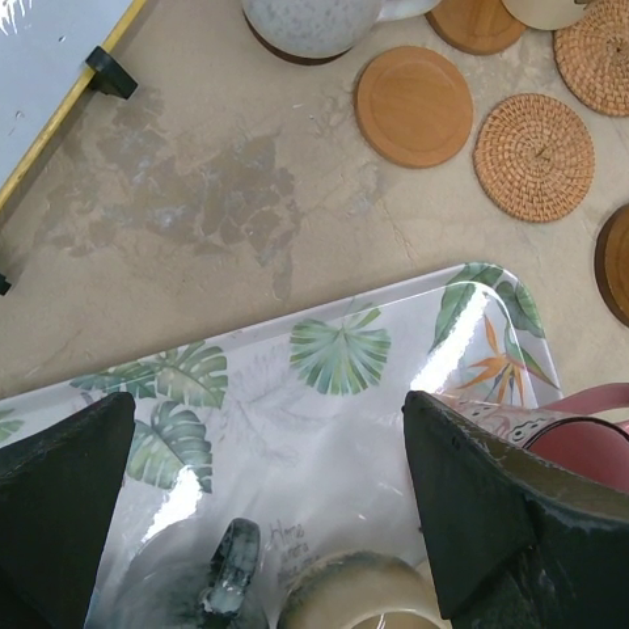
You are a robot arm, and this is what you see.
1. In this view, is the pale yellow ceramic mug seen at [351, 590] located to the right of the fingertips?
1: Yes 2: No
1
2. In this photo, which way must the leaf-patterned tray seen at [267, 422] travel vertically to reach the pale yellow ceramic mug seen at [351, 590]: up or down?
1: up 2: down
2
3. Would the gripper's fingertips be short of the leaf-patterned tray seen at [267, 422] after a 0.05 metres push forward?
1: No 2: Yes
2
